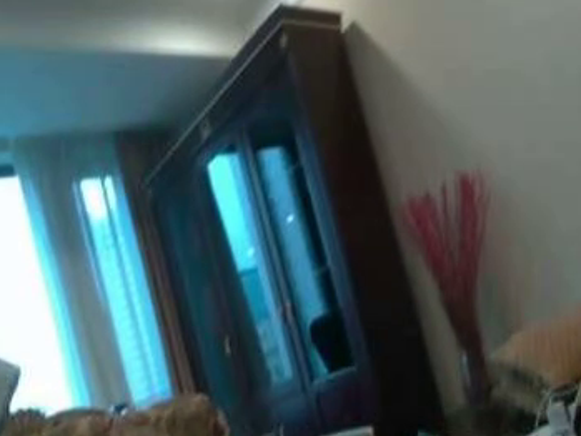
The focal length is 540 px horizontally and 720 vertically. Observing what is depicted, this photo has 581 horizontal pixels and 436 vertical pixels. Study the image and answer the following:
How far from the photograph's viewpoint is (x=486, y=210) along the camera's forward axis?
2.307 m

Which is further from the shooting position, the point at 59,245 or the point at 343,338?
the point at 59,245

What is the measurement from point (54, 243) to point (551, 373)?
309.1 cm

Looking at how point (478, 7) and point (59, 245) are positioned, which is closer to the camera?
point (478, 7)

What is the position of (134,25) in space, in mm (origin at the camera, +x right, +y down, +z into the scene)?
(-825, -757, 2997)

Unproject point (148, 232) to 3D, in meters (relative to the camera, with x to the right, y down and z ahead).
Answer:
(-1.004, 0.083, 3.936)

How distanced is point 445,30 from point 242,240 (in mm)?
1361

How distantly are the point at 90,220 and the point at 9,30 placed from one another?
1336 mm

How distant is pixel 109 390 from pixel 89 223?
0.857 m

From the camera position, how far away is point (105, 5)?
9.585 ft

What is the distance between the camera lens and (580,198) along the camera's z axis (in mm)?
2011

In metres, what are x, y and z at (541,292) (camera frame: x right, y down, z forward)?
(1.019, 0.225, 2.137)

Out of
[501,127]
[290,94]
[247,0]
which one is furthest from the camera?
[247,0]

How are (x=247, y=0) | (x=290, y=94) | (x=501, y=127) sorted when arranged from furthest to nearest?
(x=247, y=0) > (x=290, y=94) > (x=501, y=127)

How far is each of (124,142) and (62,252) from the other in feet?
2.506

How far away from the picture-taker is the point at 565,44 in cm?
203.1

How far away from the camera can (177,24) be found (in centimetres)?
315.5

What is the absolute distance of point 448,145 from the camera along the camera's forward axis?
2.438 m

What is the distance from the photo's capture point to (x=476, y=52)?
230.8 centimetres

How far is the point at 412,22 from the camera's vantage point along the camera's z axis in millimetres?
2553

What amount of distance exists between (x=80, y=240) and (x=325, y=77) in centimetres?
198.8

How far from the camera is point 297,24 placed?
8.614 feet

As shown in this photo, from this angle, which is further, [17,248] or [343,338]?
[17,248]
